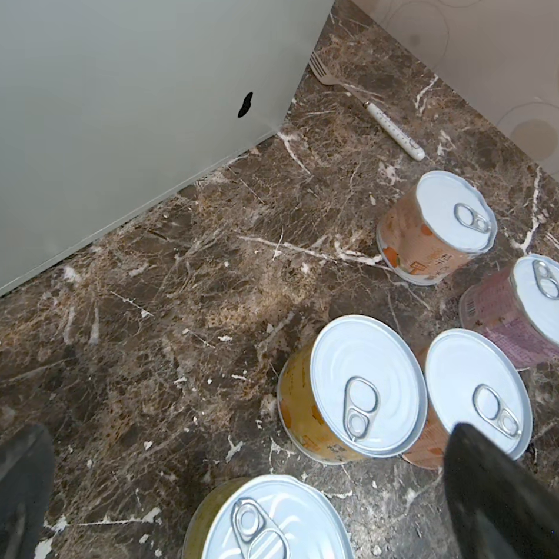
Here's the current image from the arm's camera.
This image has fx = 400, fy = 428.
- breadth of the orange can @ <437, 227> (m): 0.096
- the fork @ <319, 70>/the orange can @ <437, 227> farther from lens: fork
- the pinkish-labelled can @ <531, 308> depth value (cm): 29.7
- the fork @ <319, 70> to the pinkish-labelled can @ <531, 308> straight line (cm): 31.7
